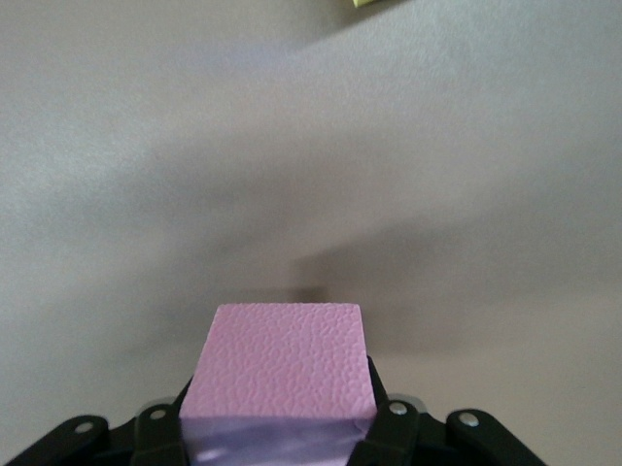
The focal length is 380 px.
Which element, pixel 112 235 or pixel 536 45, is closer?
pixel 536 45

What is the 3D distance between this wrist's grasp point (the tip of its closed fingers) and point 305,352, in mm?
42

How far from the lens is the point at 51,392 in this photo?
233 millimetres

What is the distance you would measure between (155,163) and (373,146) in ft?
0.346

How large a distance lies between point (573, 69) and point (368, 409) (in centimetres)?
16.4

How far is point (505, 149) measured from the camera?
17.3 cm

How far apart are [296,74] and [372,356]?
15.4cm

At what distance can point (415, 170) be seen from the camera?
0.585 feet

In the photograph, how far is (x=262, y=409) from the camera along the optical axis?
108 mm

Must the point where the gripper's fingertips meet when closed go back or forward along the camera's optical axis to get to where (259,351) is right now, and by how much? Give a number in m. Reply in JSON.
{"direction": "back", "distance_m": 0.036}

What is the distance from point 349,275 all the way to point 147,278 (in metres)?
0.109

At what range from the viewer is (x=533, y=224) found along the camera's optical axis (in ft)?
0.605

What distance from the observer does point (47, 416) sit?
24.0 cm

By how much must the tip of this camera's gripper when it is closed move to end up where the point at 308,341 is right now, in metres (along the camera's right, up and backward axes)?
(0.009, 0.022, 0.031)

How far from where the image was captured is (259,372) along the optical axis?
0.120 metres

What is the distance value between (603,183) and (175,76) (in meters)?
0.205

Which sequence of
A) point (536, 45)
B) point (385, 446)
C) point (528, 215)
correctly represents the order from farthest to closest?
point (528, 215), point (536, 45), point (385, 446)

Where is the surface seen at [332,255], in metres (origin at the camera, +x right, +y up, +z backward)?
(0.010, -0.011, -0.194)

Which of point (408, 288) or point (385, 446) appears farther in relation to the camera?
point (408, 288)

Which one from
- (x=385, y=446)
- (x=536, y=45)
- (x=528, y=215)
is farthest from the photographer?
(x=528, y=215)

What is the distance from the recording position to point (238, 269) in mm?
199

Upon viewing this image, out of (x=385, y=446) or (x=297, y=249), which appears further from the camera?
(x=297, y=249)

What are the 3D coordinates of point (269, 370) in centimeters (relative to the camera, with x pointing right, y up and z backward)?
(-1.4, -4.4, -12.1)

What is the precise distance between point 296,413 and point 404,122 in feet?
0.424

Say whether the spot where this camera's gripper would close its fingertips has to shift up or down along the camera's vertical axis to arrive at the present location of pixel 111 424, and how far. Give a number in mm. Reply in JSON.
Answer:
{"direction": "down", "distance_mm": 62}

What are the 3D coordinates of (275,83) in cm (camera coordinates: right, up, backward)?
(-1.7, 6.8, -16.9)

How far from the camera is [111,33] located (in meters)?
0.165
